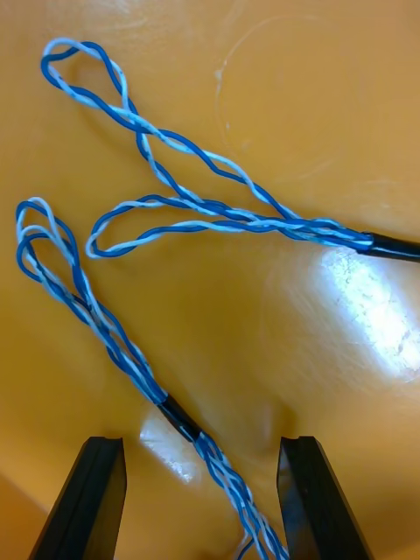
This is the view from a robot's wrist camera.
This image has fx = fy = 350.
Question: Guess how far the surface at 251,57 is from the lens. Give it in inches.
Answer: 2.9 in

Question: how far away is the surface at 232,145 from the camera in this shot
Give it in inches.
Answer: 3.1 in

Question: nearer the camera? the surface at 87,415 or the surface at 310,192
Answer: the surface at 310,192

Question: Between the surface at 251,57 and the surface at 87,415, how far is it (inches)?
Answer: 4.1 in

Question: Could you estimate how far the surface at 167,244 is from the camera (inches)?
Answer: 3.4 in

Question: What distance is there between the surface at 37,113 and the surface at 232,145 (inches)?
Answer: 1.8 in

